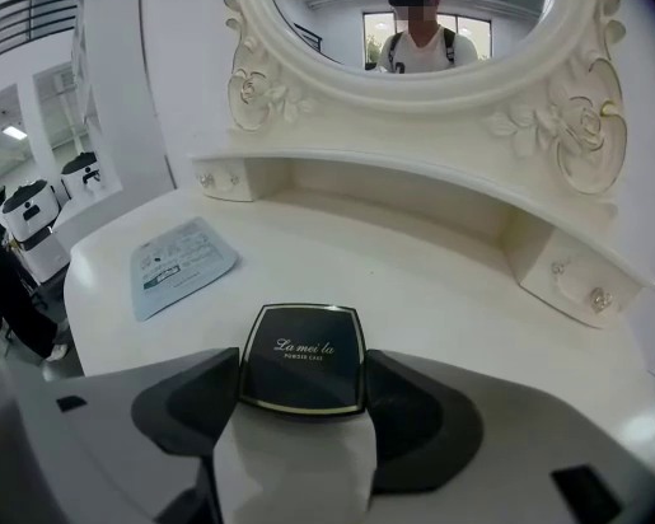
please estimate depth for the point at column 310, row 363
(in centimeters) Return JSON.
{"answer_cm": 9.2}
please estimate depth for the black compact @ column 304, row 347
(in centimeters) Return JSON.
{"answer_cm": 9.8}
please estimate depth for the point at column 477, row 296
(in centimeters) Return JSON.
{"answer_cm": 16.4}
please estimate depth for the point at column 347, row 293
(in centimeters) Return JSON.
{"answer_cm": 16.5}
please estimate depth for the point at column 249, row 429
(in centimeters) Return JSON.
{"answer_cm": 8.3}
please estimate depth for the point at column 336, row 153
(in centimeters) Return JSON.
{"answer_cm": 18.7}
